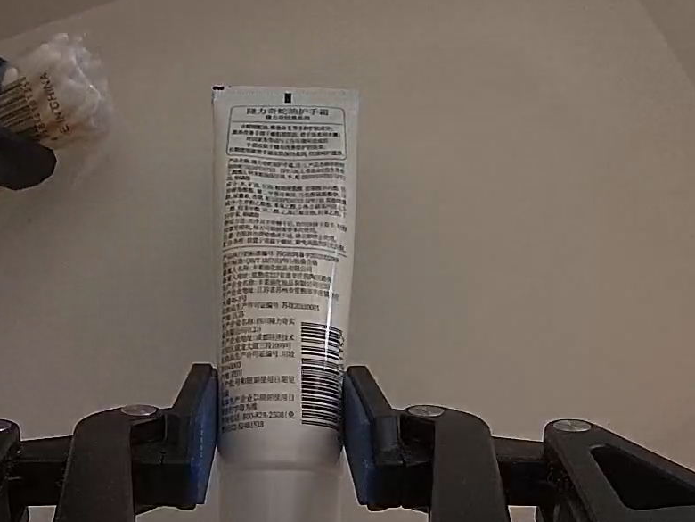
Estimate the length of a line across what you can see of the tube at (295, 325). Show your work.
Physical span ≈ 2.6 cm
Edge pixels: (218, 325), (348, 325)
Span in the image = 348 - 218 = 130 px
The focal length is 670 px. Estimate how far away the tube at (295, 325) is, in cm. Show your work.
Depth = focal length × physical span / span in the image = 670 × 2.6 / 130 = 13.4 cm
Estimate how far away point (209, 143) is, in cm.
22.1
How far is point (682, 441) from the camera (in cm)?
17.6
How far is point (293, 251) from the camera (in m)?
0.14
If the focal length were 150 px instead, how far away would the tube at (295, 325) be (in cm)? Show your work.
Depth = focal length × physical span / span in the image = 150 × 2.6 / 130 = 3.0 cm
